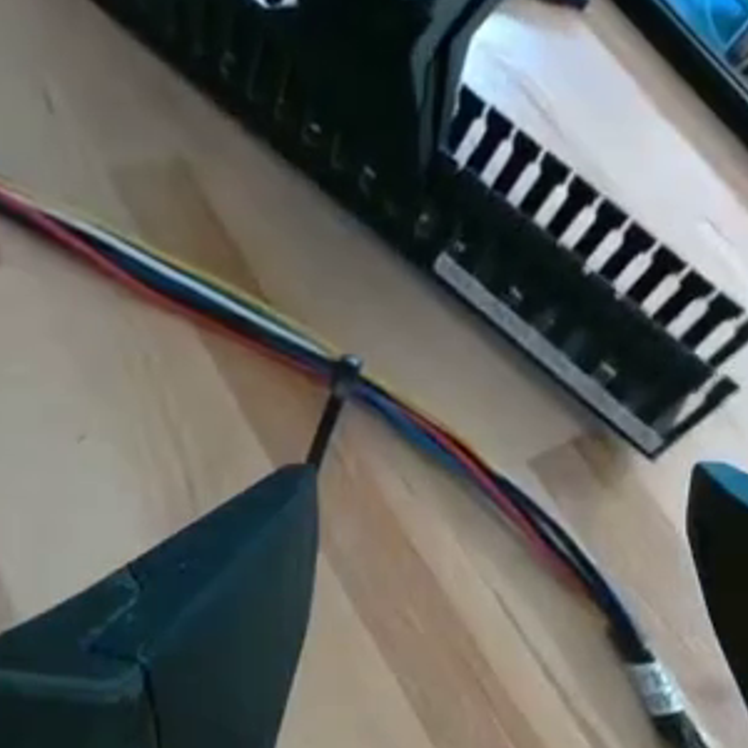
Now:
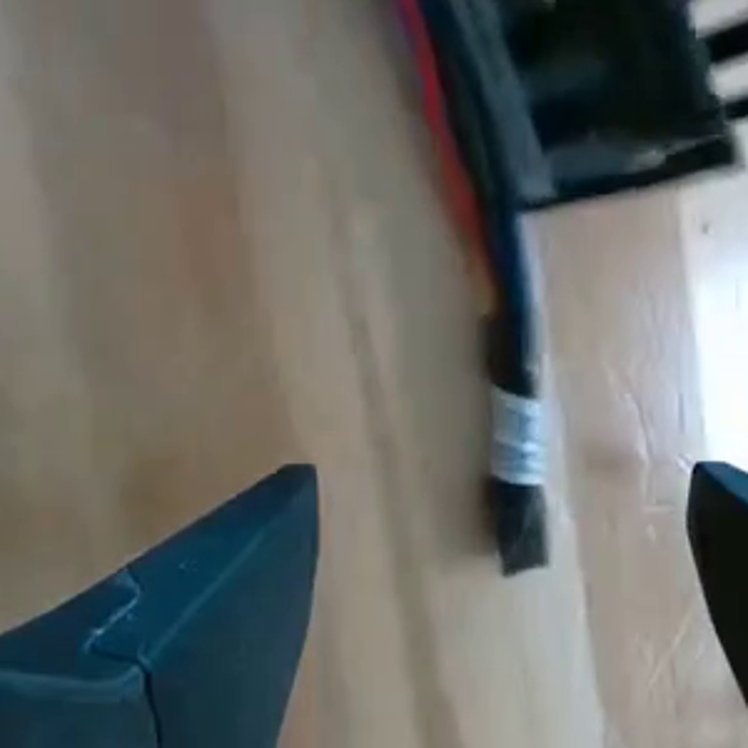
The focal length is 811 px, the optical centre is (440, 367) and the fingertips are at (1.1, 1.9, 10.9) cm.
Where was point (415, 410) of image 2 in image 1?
[593, 697]
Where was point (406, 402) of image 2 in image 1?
[586, 695]
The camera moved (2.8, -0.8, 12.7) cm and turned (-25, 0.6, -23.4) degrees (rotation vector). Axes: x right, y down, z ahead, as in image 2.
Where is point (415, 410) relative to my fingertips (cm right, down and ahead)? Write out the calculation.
Match in image 1: (593, 697)
Lens distortion: small
Without the rotation = (593, 697) rotated by (25, -0.6, 23.4) degrees = (509, 364)
Shift in x = 509 − 415 = 94 px
Pixels from centre = 509 − 440 = 69 px
Depth = (focal length × move right − pixels from centre × move ahead) / shift = (811 × 2.8 − 69 × 12.7) / 94 = (2270.8 − 876.3) / 94 = 1394.5 / 94 = 14.8 cm
Right of the camera = (x − centre x) × depth / focal length = (415 − 440) × 14.8 / 811 = -0.5 cm
Down from the camera = (y − centre y) × depth / focal length = (410 − 367) × 14.8 / 811 = 0.8 cm
Offset = (right, down, depth) − fingertips = (-0.5, 0.8, 14.8) − (1.1, 1.9, 10.9) = (-1.6, -1.1, 3.9) cm
Would the fingertips close on that exact spot? no
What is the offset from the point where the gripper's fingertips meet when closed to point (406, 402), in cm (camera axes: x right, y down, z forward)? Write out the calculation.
Match in image 1: (586, 695)
Lens distortion: small
Without the rotation = (586, 695) rotated by (25, -0.6, 23.4) degrees = (504, 360)
Shift in x = 504 − 406 = 98 px
Pixels from centre = 504 − 440 = 64 px
Depth = (focal length × move right − pixels from centre × move ahead) / shift = (811 × 2.8 − 64 × 12.7) / 98 = (2270.8 − 812.8) / 98 = 1458 / 98 = 14.9 cm
Right of the camera = (x − centre x) × depth / focal length = (406 − 440) × 14.9 / 811 = -0.6 cm
Down from the camera = (y − centre y) × depth / focal length = (402 − 367) × 14.9 / 811 = 0.6 cm
Offset = (right, down, depth) − fingertips = (-0.6, 0.6, 14.9) − (1.1, 1.9, 10.9) = (-1.7, -1.3, 4.0) cm
Would the fingertips close on that exact spot? no
